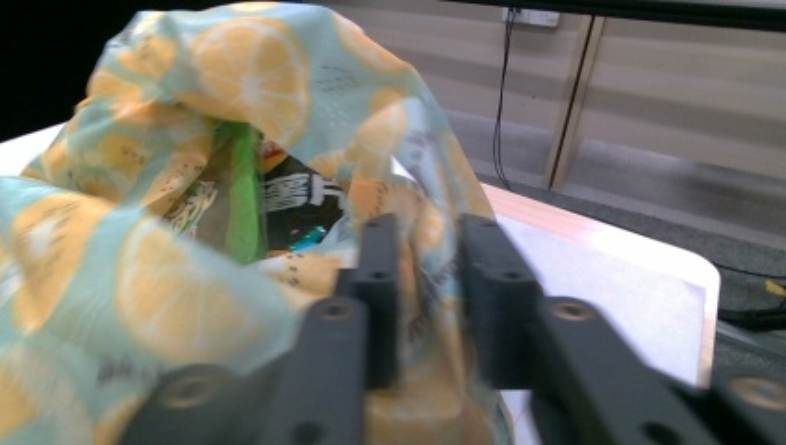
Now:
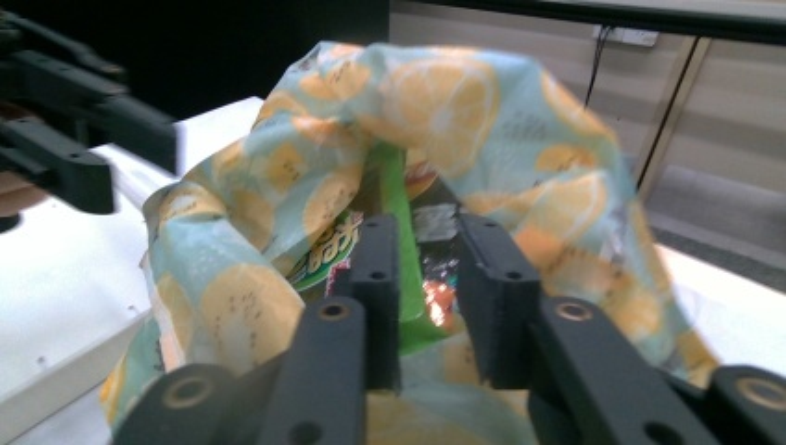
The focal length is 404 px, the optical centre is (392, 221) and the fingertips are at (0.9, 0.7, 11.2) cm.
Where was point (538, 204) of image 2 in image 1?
[357, 148]
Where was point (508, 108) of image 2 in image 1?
[316, 63]
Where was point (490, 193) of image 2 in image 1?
[332, 153]
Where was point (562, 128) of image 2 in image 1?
[368, 71]
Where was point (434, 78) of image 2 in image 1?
[229, 45]
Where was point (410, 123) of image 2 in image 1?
[227, 95]
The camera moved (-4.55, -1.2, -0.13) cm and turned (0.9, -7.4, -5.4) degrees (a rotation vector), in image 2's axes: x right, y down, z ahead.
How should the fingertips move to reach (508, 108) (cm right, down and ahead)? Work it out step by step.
In image 1: (316, 63)
Lens distortion: small
With the camera's turn undone = (316, 63) rotated by (-0.9, 7.4, 5.4) degrees = (384, 68)
Parallax in x = 384 - 508 = -124 px
Pixels from centre = 384 - 392 = -8 px
Depth = (focal length * move right - pixels from centre * move ahead) / parallax = (404 * (-4.55) - (-8) * (-0.13)) / (-124) = (-1838.2 - 1.04) / (-124) = -1839.24 / (-124) = 14.8 cm
Right of the camera = (x - centre x) * depth / focal length = (508 - 392) * 14.8 / 404 = 4.2 cm
Down from the camera = (y - centre y) * depth / focal length = (108 - 221) * 14.8 / 404 = -4.1 cm
Offset = (right, down, depth) - fingertips = (4.2, -4.1, 14.8) - (0.9, 0.7, 11.2) = (3.3, -4.8, 3.6) cm
Between the fingers? no
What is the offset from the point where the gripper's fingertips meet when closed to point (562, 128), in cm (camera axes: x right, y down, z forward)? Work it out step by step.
In image 1: (368, 71)
Lens distortion: small
With the camera's turn undone = (368, 71) rotated by (-0.9, 7.4, 5.4) degrees = (434, 79)
Parallax in x = 434 - 562 = -128 px
Pixels from centre = 434 - 392 = 42 px
Depth = (focal length * move right - pixels from centre * move ahead) / parallax = (404 * (-4.55) - 42 * (-0.13)) / (-128) = (-1838.2 - (-5.46)) / (-128) = -1832.74 / (-128) = 14.3 cm
Right of the camera = (x - centre x) * depth / focal length = (562 - 392) * 14.3 / 404 = 6.0 cm
Down from the camera = (y - centre y) * depth / focal length = (128 - 221) * 14.3 / 404 = -3.3 cm
Offset = (right, down, depth) - fingertips = (6.0, -3.3, 14.3) - (0.9, 0.7, 11.2) = (5.1, -4.0, 3.1) cm
Between the fingers? no
